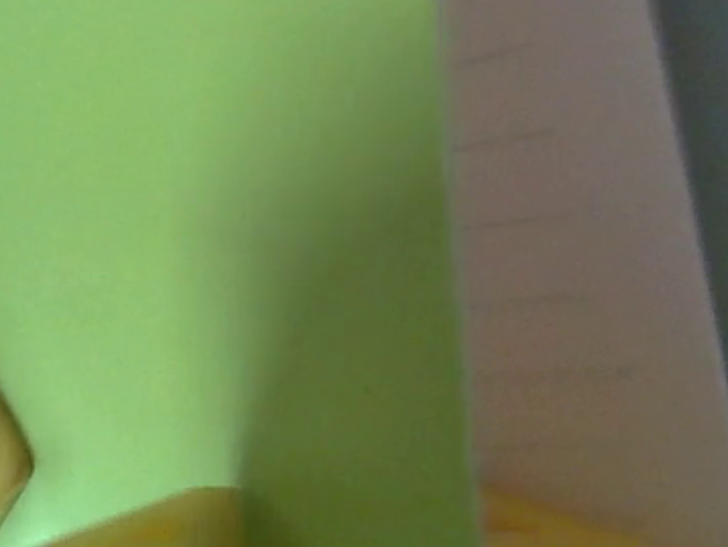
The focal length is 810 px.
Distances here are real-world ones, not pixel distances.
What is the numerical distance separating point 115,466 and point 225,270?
39 mm

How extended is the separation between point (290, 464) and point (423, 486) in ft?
0.051

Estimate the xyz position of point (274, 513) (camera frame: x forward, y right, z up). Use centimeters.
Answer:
(8.6, -1.0, -2.5)

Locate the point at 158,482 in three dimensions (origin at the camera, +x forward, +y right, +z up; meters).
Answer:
(0.100, -0.026, -0.026)

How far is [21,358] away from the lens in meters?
0.115

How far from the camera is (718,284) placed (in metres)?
0.104

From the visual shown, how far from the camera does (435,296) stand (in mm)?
68

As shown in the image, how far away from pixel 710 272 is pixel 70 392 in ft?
0.282

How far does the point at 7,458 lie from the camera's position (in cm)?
12.8

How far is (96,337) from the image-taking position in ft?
0.333

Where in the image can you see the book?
(109, 139)

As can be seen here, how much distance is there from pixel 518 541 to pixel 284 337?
2.9cm

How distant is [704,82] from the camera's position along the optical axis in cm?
10.1

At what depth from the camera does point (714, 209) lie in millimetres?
103

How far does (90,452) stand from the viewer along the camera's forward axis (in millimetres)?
109
